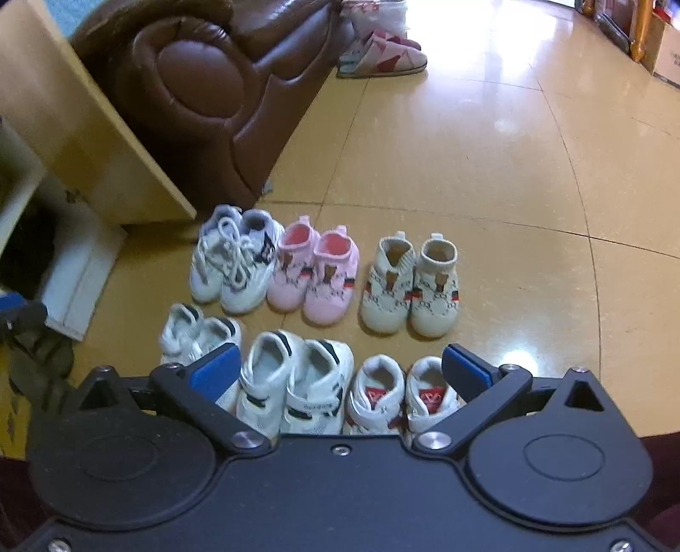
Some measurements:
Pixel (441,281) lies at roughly 15.3 in from the camera.
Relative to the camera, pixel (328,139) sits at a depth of 26.1 in.
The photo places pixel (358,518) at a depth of 1.5 in.
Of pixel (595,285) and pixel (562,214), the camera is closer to pixel (595,285).
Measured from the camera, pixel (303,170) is 24.5 in away.
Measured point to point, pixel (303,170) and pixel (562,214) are 20.2 in apart.
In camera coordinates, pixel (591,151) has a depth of 19.6 in.
